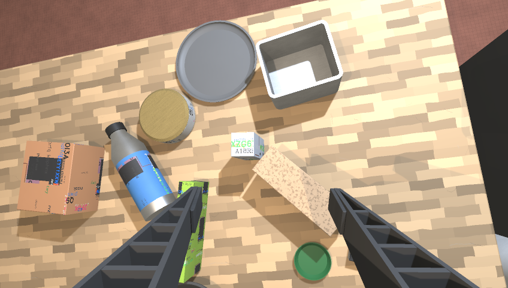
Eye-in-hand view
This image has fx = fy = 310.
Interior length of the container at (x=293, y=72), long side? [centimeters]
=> approx. 9.1 cm
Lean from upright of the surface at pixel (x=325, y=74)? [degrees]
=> approx. 90°
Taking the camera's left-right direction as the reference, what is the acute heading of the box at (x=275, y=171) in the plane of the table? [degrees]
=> approx. 40°
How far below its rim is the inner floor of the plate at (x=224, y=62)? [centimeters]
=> approx. 0.7 cm
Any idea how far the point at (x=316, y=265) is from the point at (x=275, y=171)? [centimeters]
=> approx. 15.5 cm
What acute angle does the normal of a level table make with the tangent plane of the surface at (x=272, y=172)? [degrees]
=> approx. 90°
